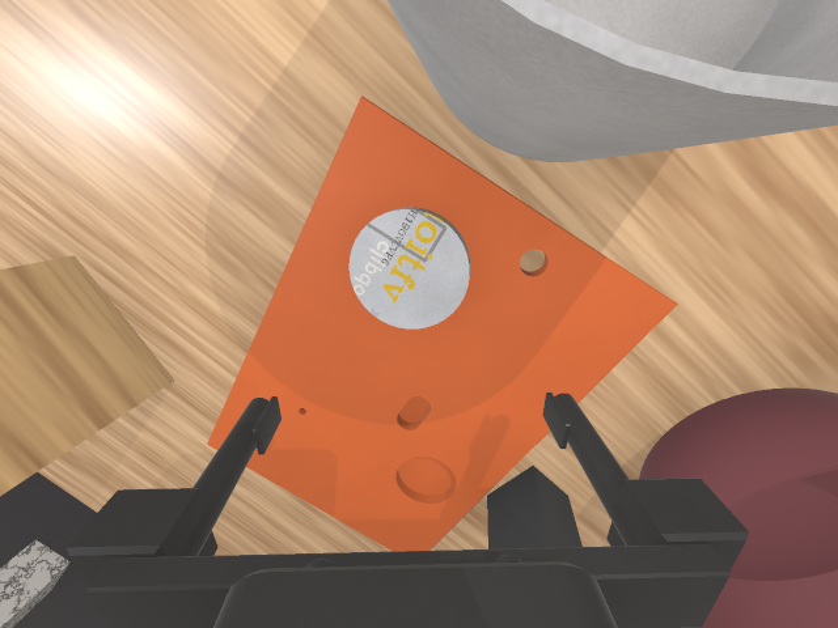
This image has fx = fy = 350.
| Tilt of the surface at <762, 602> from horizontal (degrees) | 75 |
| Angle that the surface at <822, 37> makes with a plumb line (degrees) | 1 |
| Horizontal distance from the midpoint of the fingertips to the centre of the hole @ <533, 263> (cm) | 6 |
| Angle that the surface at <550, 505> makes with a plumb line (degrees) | 0 |
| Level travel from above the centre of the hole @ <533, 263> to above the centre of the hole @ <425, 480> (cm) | 13 |
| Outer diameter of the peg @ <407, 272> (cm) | 5 |
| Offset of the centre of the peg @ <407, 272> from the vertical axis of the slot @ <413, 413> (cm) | 7 |
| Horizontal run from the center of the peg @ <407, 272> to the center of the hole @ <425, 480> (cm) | 12 |
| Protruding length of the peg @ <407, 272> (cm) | 1 |
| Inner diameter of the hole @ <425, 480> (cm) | 3 |
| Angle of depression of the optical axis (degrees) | 67 |
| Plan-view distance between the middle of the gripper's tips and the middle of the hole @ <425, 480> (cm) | 8 |
